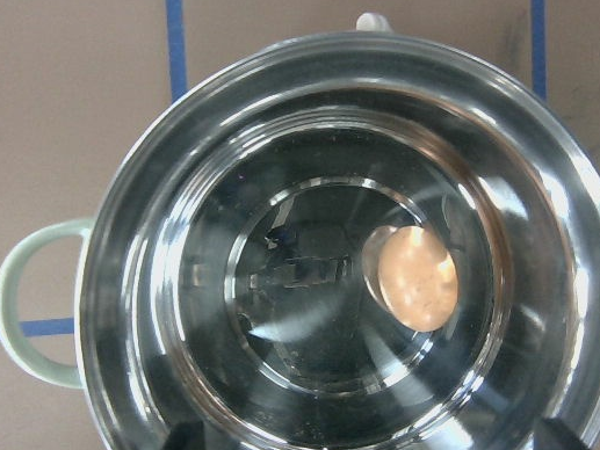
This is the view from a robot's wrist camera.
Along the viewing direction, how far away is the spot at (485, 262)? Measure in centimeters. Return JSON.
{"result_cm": 30.3}

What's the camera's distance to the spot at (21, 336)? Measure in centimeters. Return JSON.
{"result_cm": 23.3}

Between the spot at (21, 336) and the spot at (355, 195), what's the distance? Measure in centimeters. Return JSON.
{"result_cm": 18.4}

